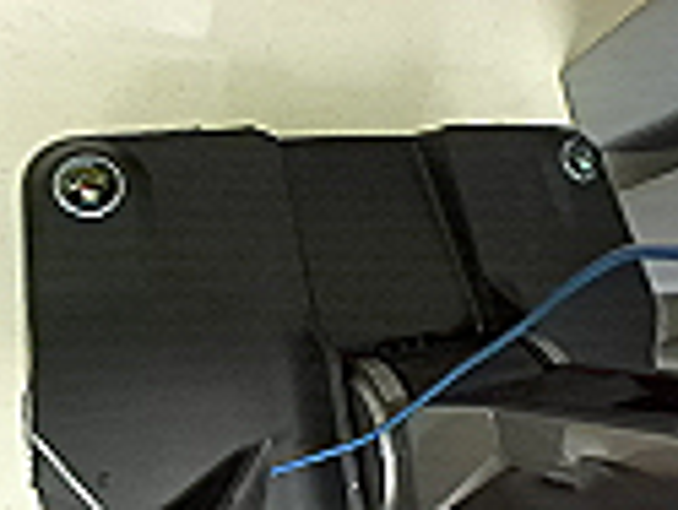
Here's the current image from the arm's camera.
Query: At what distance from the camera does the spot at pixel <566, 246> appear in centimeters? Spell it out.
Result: Fifty-six centimetres
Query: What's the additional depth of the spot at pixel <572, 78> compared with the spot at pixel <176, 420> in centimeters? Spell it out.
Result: Sixty-one centimetres
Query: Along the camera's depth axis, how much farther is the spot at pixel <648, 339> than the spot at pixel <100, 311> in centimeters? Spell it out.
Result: Sixteen centimetres
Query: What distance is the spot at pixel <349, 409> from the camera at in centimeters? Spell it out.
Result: Thirty-eight centimetres
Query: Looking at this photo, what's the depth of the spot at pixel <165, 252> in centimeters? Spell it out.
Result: Forty-two centimetres
